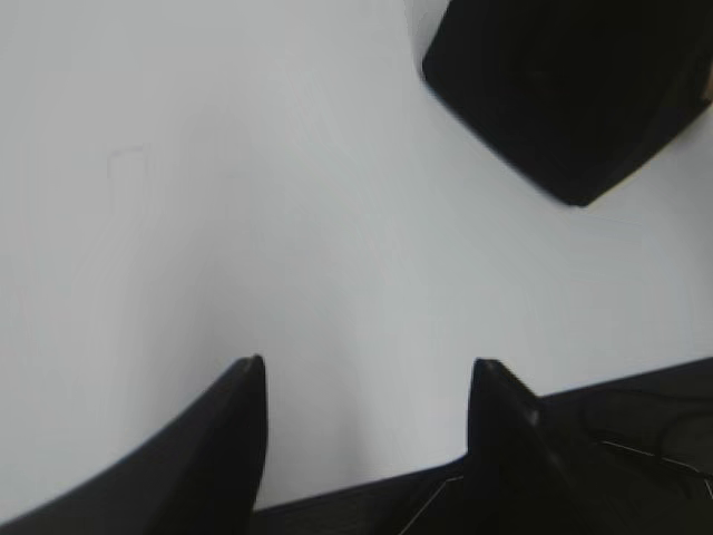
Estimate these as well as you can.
Prompt: alignment move for the bag at (568, 89) in inches? Just the number. Count left and up as positive.
Response: (-4, 2)

Prompt: How far must the end effector move forward until its tips are level with the bag at (568, 89) in inches? Just the number.
Response: 8

